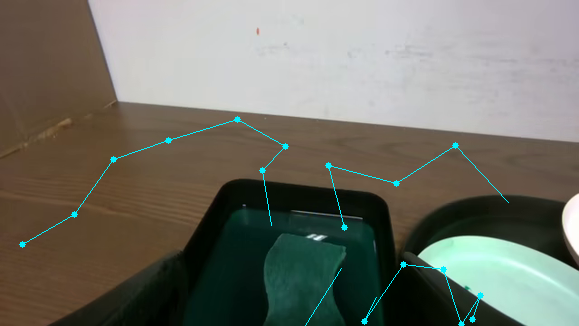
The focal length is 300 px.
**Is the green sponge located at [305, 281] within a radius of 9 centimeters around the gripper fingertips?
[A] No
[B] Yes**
A

